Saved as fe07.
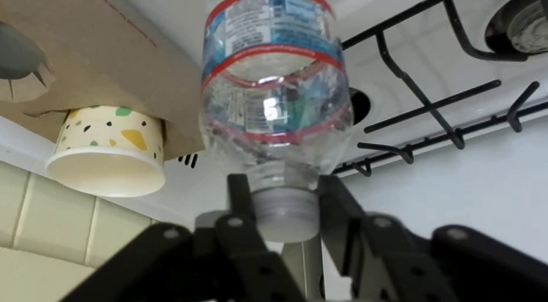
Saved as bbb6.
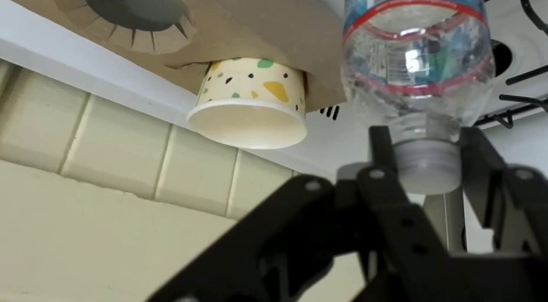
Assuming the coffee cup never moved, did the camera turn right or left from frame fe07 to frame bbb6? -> left
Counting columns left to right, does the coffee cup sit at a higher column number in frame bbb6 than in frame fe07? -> yes
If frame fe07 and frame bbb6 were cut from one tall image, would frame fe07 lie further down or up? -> up
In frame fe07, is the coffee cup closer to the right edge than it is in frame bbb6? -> no
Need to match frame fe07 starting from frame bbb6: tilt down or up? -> up
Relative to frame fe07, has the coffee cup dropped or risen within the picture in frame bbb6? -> risen
